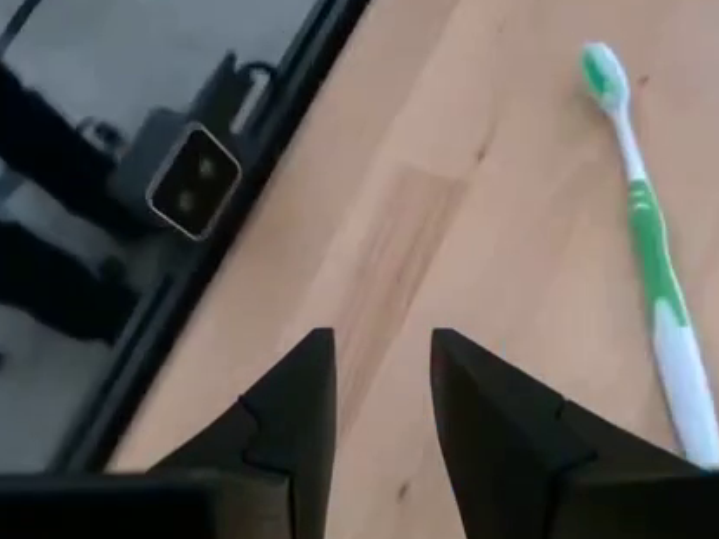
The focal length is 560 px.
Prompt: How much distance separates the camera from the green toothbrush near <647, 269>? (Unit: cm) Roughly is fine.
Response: ~22 centimeters

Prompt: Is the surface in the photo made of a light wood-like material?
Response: Yes, it is.

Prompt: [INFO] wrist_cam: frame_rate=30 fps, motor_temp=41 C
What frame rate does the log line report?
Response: 30 fps

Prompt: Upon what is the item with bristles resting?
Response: The toothbrush is resting on the wooden tabletop.

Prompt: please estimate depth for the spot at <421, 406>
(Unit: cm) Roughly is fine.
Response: ~23 centimeters

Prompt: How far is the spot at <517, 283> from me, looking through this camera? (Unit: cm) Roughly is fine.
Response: ~23 centimeters

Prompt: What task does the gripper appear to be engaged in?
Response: Possibly picking up a toothbrush

